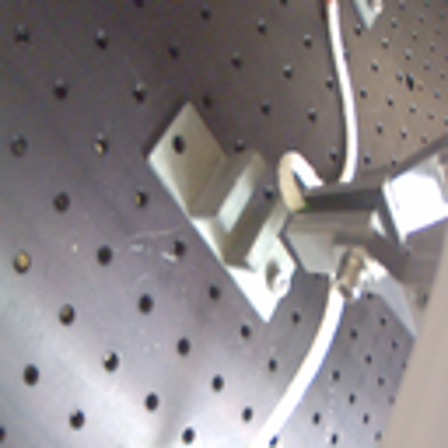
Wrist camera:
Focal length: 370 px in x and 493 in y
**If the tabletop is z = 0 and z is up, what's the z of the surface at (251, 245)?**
Roughly 2.5 cm.

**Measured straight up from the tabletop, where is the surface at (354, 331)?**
Roughly 0.0 cm.

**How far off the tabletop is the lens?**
Roughly 15.2 cm.

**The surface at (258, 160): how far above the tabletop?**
Roughly 2.8 cm.

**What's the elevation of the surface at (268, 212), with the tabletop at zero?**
Roughly 2.4 cm.

